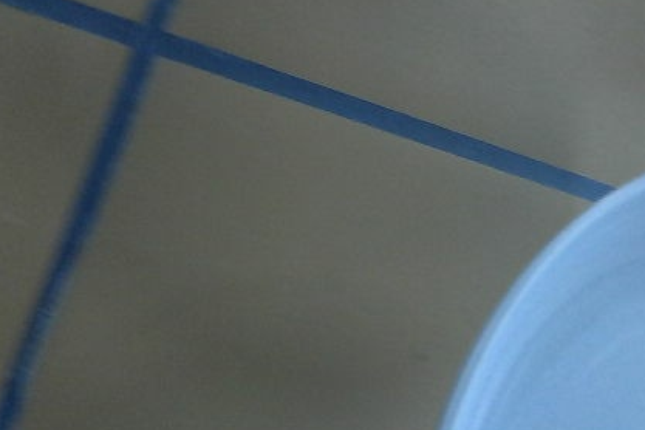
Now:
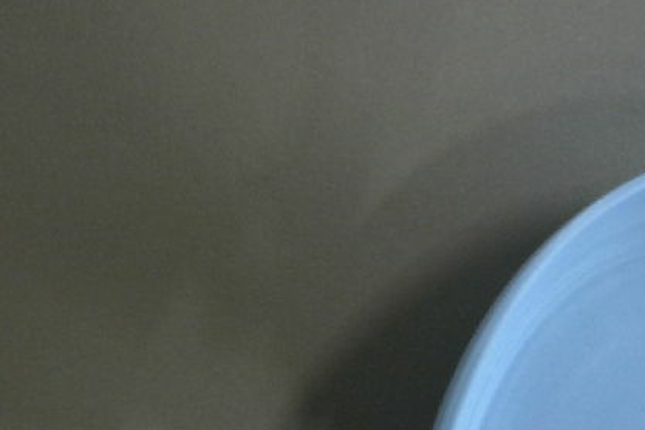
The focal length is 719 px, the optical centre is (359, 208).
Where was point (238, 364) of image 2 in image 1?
out of view
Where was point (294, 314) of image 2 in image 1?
out of view
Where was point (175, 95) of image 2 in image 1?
out of view
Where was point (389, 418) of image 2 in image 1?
out of view
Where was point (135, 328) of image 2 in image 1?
out of view
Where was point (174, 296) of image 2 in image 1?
out of view
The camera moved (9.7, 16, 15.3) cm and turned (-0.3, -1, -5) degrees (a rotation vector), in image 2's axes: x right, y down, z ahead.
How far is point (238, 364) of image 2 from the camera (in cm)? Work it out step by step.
Same point in image 1: out of view, so can't triangulate
Estimated depth ≈ 17.4 cm
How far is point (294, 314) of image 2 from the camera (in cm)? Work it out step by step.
Same point in image 1: out of view, so can't triangulate
Estimated depth ≈ 17.7 cm
